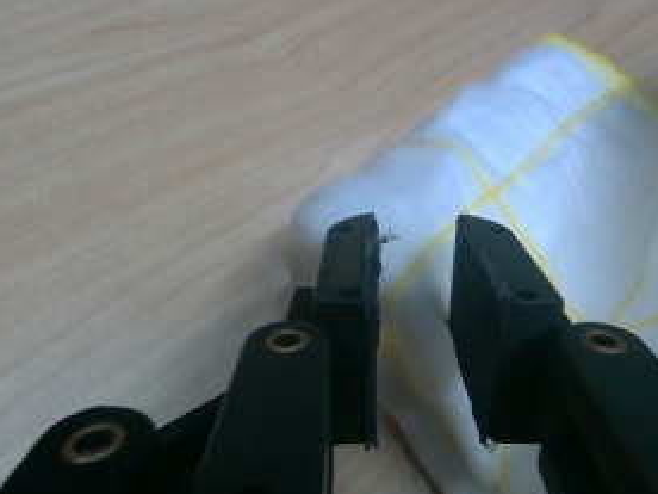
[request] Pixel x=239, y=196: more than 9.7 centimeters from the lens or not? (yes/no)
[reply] Yes
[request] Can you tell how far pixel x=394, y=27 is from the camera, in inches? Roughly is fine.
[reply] 8 inches
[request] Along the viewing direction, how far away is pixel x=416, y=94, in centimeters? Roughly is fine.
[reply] 19 centimeters
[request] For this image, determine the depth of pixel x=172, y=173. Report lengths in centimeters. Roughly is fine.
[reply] 16 centimeters
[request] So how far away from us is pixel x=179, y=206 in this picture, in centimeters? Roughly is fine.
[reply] 16 centimeters
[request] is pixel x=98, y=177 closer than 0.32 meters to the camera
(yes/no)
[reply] Yes
